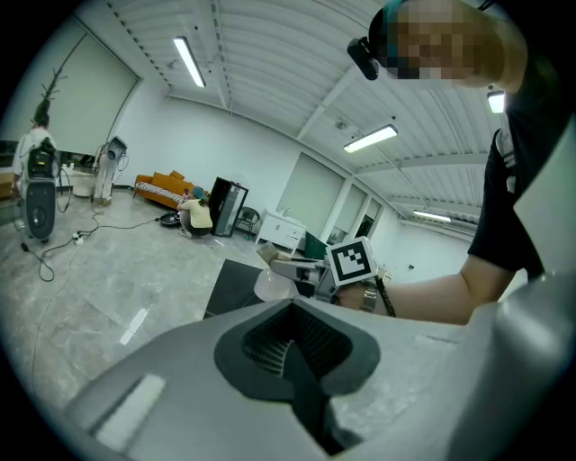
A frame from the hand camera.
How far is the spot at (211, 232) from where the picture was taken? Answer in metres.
2.33 metres
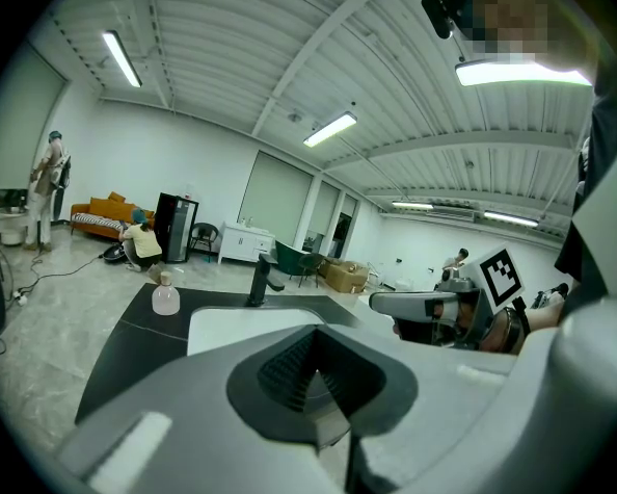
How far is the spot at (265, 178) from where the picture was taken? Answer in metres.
3.34 metres
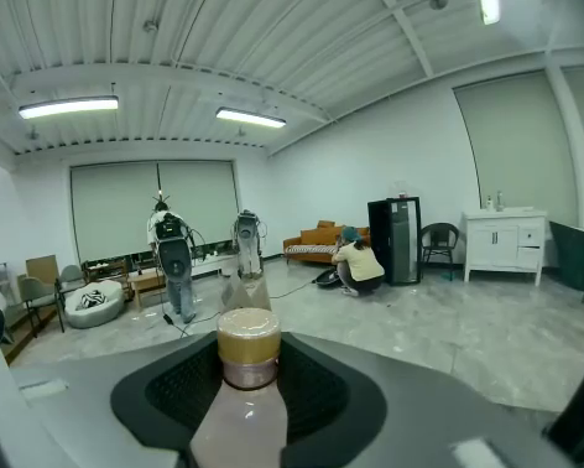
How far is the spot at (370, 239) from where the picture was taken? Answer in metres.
2.46 metres
